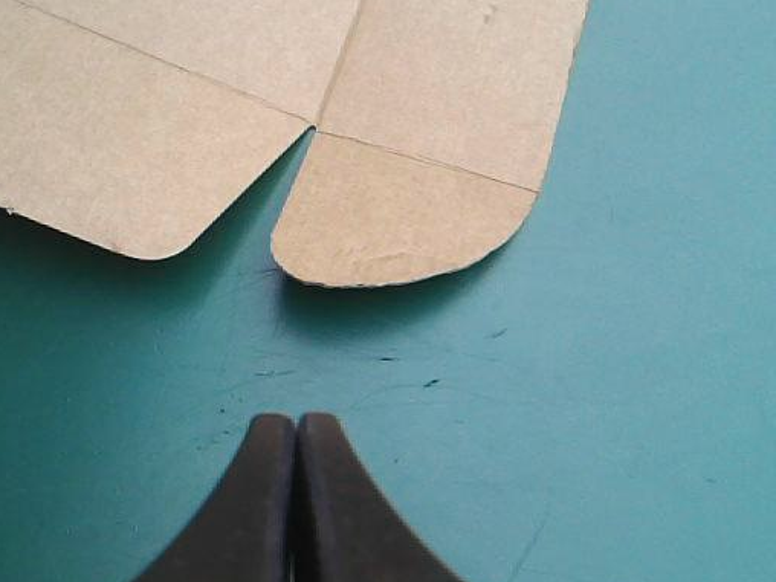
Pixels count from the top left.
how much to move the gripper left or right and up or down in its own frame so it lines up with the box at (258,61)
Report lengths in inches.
left: 0.5; up: 1.6
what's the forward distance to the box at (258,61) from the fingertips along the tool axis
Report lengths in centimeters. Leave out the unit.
24.0
